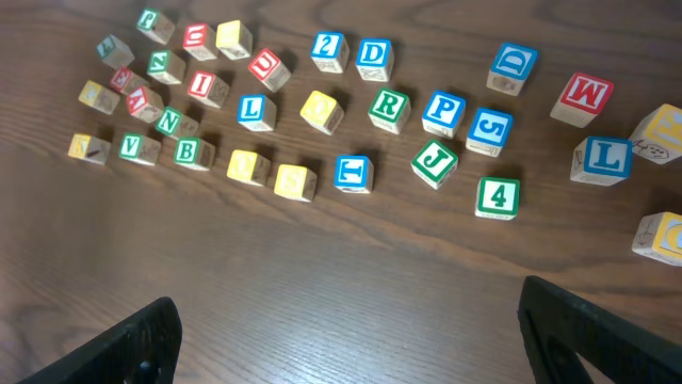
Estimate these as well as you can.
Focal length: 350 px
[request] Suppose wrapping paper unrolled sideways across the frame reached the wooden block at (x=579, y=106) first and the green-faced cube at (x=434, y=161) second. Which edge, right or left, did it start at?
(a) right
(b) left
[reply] (a) right
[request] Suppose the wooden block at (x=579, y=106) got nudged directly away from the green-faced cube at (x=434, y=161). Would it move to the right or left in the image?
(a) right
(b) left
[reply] (a) right
